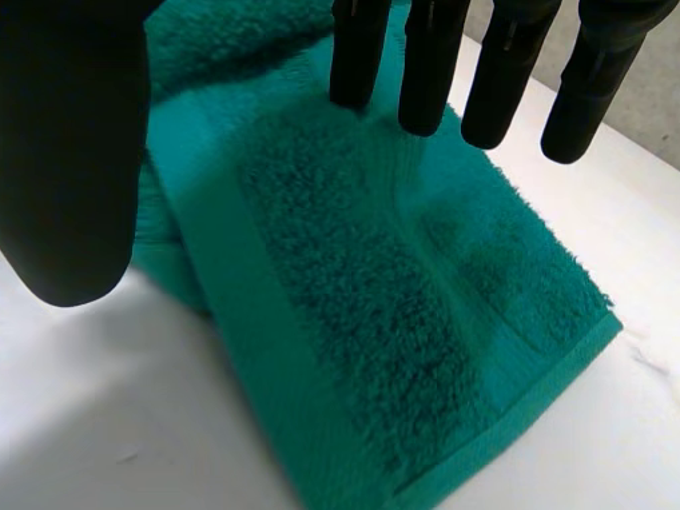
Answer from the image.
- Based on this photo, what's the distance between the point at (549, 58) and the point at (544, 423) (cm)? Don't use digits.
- Forty-seven centimetres.
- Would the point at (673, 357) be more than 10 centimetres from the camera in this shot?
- Yes.
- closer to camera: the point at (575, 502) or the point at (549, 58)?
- The point at (575, 502).
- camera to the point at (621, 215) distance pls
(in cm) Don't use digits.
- Thirty-three centimetres.
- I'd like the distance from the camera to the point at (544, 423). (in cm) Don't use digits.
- Seventeen centimetres.
